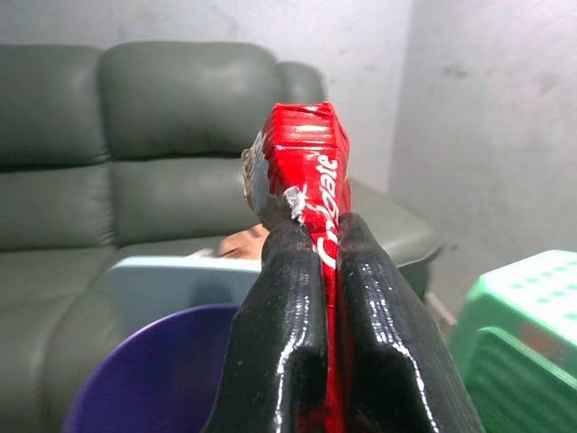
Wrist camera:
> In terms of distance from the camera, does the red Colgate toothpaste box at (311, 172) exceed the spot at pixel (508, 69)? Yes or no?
No
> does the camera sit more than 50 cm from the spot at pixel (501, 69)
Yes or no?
Yes
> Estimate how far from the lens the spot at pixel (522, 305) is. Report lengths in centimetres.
54 cm
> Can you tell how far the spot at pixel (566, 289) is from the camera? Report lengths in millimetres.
579 mm
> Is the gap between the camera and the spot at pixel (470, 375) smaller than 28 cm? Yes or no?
No
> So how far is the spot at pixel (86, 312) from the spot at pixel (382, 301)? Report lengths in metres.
0.87 m
